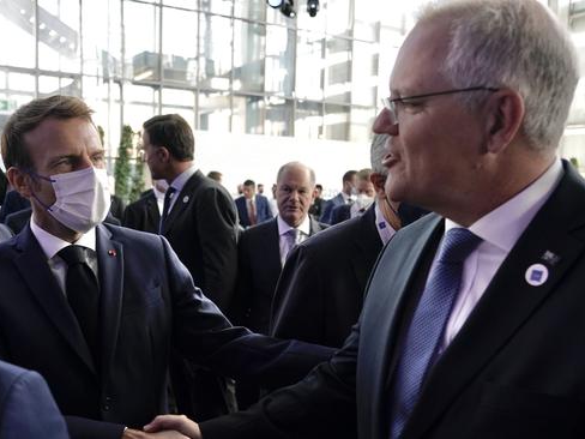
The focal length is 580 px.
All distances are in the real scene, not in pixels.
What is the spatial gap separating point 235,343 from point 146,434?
0.50 m

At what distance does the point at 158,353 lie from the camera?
2042 millimetres

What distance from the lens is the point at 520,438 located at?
106 cm

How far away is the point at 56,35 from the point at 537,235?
16937 mm

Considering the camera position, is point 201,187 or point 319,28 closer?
point 201,187

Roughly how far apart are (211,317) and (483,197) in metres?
1.24

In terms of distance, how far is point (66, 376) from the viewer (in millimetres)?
1817

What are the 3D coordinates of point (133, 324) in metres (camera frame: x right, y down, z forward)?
(-0.53, 0.35, 1.96)

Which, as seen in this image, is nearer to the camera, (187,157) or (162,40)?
(187,157)

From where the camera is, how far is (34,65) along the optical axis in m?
15.7

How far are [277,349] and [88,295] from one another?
69cm

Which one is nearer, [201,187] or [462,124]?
[462,124]

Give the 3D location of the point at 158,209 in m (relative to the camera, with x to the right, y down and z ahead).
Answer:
(-1.19, -0.09, 5.23)

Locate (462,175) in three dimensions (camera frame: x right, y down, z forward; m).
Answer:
(0.39, -0.10, 1.29)

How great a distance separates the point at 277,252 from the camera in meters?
4.19

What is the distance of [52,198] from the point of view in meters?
2.06

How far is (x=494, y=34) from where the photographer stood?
3.96 feet

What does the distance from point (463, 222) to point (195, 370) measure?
194cm

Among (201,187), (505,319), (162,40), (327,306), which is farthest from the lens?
(162,40)

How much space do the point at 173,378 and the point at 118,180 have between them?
11.5m

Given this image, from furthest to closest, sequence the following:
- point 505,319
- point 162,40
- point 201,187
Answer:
point 162,40, point 201,187, point 505,319

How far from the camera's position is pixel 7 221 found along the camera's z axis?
3855mm

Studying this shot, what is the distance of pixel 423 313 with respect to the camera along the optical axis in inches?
53.2
